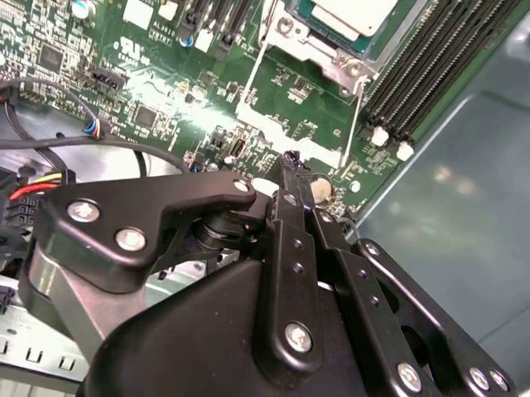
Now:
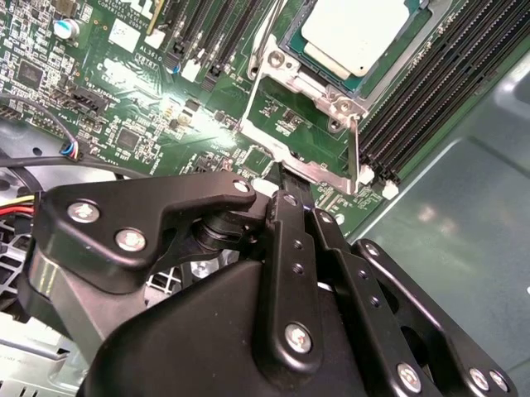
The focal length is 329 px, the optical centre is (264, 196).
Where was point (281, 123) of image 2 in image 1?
[294, 91]
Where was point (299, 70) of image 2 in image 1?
[309, 35]
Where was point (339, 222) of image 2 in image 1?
[356, 190]
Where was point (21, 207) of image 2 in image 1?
[49, 184]
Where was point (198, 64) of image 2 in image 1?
[210, 33]
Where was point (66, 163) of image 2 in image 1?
[89, 142]
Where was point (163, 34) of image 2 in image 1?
[176, 5]
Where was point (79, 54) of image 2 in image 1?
[96, 34]
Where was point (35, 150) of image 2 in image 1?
[58, 135]
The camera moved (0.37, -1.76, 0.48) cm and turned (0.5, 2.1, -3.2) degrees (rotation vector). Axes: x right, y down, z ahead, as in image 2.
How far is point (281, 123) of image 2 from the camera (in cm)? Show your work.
In image 1: (294, 91)
Lens distortion: small
Corrected for the turn = (294, 91) rotated by (-0.5, -2.1, 3.2) degrees = (288, 96)
Disparity in y = 96 − 123 = -27 px
Pixels from centre = 96 − 196 = -100 px
Depth = (focal length × move down − pixels from centre × move ahead) / disparity = (329 × (-1.76) − (-100) × 0.48) / (-27) = (-579.04 − (-48)) / (-27) = -531.04 / (-27) = 19.7 cm
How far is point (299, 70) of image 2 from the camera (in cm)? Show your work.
In image 1: (309, 35)
Lens distortion: small
Corrected for the turn = (309, 35) rotated by (-0.5, -2.1, 3.2) degrees = (305, 42)
Disparity in y = 42 − 70 = -28 px
Pixels from centre = 42 − 196 = -154 px
Depth = (focal length × move down − pixels from centre × move ahead) / disparity = (329 × (-1.76) − (-154) × 0.48) / (-28) = (-579.04 − (-73.92)) / (-28) = -505.12 / (-28) = 18.0 cm
